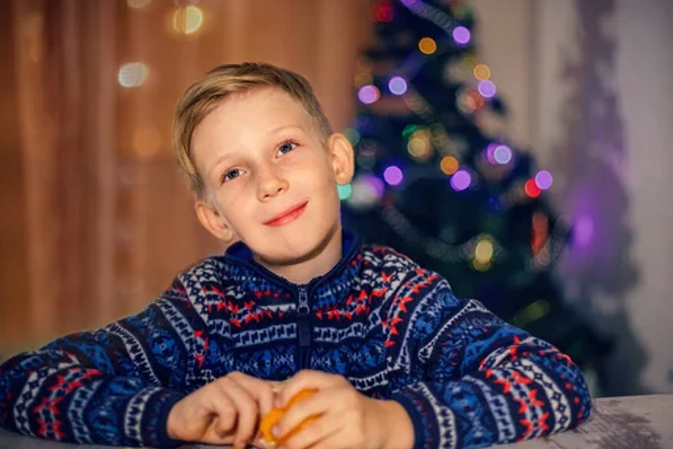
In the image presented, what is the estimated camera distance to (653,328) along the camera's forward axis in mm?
3314

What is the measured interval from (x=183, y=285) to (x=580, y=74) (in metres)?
2.73

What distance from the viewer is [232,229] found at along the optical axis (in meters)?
1.36

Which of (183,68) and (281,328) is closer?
(281,328)

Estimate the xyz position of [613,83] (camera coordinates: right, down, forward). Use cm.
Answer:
(126, -64, 335)

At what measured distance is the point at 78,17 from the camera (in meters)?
3.24

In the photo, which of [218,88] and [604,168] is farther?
[604,168]

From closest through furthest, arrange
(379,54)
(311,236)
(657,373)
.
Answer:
(311,236), (379,54), (657,373)

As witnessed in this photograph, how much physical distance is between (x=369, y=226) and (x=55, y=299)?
1.57 m

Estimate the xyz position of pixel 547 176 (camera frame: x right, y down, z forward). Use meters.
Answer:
(0.79, -0.18, 2.75)

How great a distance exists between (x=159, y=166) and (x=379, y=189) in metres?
1.25

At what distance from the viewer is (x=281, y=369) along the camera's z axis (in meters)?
1.27

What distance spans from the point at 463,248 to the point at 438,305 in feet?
4.78

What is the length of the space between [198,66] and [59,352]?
8.11 ft

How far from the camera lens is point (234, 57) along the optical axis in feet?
11.1

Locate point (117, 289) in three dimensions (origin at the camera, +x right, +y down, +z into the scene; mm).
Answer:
(-998, 296, 3368)

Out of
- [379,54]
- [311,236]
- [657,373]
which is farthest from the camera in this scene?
[657,373]

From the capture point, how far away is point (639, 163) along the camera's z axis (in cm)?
329

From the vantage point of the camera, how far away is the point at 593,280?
11.3ft

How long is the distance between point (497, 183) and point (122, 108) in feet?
5.65

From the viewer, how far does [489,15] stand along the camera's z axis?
11.8 feet

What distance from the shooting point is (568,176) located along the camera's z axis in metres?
3.50

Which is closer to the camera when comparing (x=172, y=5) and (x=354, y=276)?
(x=354, y=276)
